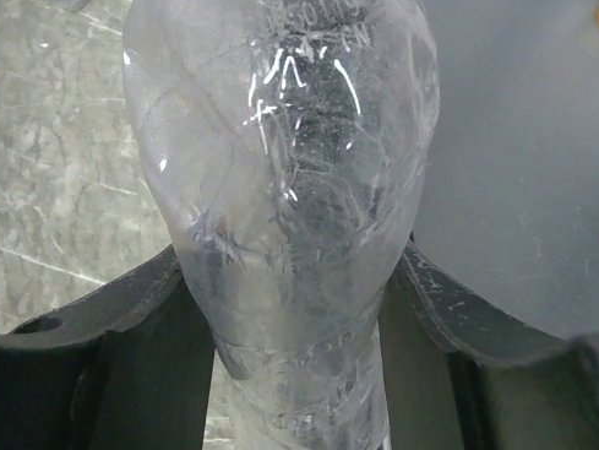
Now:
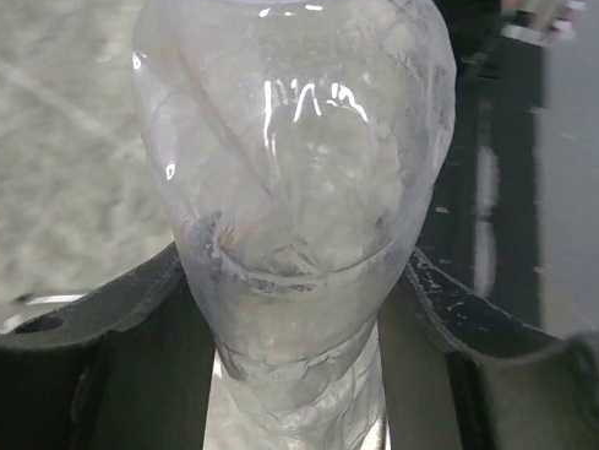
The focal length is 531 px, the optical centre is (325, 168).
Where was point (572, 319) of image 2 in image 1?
hidden
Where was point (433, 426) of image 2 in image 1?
on the gripper
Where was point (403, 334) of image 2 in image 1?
on the gripper
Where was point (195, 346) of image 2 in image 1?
on the gripper
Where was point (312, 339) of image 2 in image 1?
moved
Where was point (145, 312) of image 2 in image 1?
on the gripper
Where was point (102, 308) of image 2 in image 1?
on the gripper
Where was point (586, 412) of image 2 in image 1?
on the gripper
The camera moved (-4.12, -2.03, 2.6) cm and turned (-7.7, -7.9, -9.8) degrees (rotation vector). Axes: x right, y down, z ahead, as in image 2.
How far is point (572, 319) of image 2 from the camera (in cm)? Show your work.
In image 1: hidden, so can't triangulate
Depth by eye ≈ 41.1 cm
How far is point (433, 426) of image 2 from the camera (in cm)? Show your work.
In image 1: it moves with the camera, so can't triangulate
Depth by eye ≈ 6.8 cm
